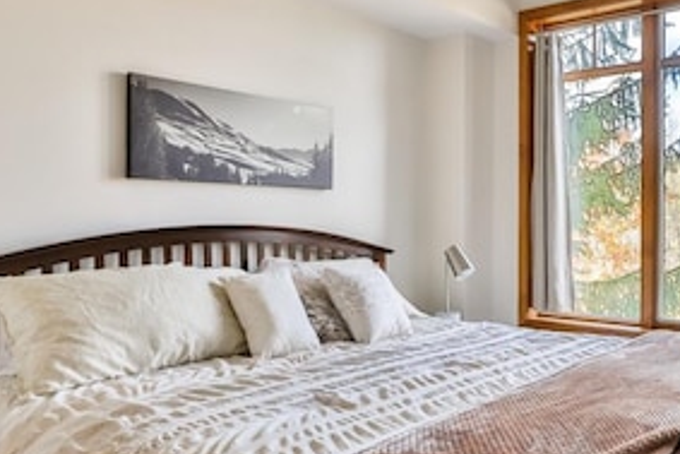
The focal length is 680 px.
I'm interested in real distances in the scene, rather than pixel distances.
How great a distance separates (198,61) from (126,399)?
1.71 meters

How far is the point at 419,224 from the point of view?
14.2 feet

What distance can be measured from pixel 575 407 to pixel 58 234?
2.07m

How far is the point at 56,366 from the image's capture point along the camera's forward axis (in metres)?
2.25

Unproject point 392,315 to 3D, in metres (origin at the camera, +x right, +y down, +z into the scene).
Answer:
(0.25, 0.39, 3.05)

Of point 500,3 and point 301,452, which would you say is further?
point 500,3

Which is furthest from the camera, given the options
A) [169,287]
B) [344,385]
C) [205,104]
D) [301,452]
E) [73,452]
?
[205,104]

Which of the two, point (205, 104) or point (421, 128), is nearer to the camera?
point (205, 104)

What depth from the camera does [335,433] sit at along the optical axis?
5.22 ft

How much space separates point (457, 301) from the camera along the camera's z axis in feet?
14.0

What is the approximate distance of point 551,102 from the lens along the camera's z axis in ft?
12.9

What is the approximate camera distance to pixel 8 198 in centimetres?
275

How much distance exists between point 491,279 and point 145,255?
7.00ft

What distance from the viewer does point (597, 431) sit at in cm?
144

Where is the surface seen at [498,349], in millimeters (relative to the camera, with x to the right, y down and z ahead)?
(616, 469, 2549)

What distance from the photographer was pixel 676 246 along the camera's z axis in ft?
11.3

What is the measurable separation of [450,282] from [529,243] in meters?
0.56

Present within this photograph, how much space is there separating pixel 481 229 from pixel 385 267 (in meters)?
0.70

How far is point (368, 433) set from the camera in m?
1.59

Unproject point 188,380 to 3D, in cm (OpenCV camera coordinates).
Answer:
(-44, 48, 228)

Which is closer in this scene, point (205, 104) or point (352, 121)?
point (205, 104)

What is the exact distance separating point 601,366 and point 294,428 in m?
1.05

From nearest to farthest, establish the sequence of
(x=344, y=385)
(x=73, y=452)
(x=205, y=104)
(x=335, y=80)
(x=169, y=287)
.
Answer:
(x=73, y=452) → (x=344, y=385) → (x=169, y=287) → (x=205, y=104) → (x=335, y=80)
